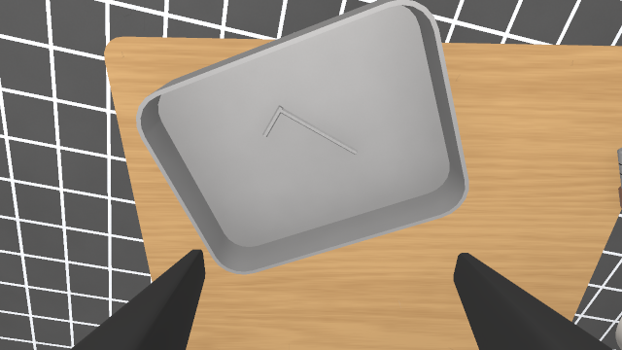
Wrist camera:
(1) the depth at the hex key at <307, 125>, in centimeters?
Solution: 22.0
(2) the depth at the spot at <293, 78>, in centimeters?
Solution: 21.1
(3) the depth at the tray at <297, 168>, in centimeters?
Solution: 23.5
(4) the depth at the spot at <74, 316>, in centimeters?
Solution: 29.4
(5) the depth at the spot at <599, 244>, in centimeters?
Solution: 26.7
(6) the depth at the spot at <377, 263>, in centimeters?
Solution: 27.2
